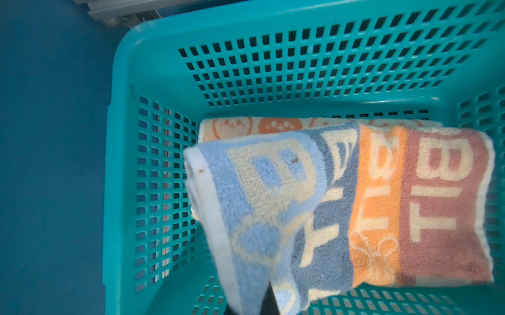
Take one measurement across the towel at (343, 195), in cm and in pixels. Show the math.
True span: about 13.2 cm
Endpoints: (334, 125), (356, 285)
Apparent span = sqrt((356 - 334)^2 + (285 - 125)^2) = 162 px
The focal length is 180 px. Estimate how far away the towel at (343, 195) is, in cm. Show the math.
Distance from the camera = focal length * true span / apparent span = 180 * 13.2 / 162 = 14.7 cm
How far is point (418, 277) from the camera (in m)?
0.158
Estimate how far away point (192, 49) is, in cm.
15.0
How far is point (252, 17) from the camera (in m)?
0.122
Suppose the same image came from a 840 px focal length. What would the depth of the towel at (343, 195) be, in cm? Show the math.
Distance from the camera = focal length * true span / apparent span = 840 * 13.2 / 162 = 68.4 cm
